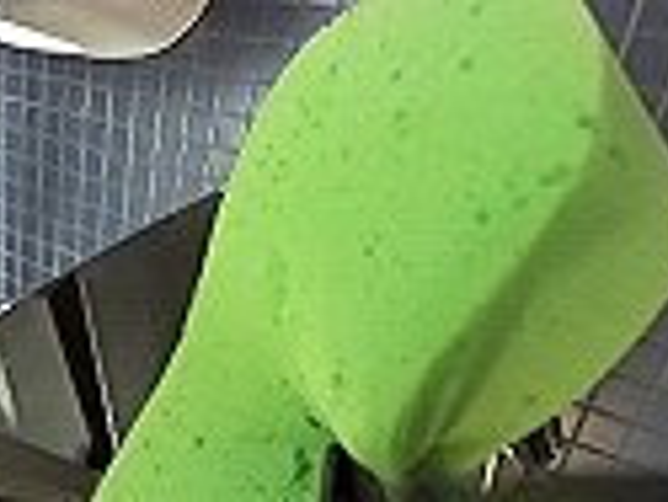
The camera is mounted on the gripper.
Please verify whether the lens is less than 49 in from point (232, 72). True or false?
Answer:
true
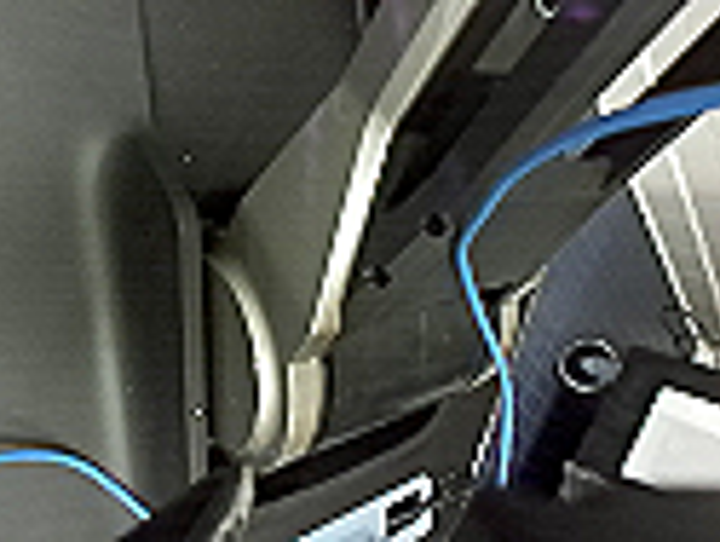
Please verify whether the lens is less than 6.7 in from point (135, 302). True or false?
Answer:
false
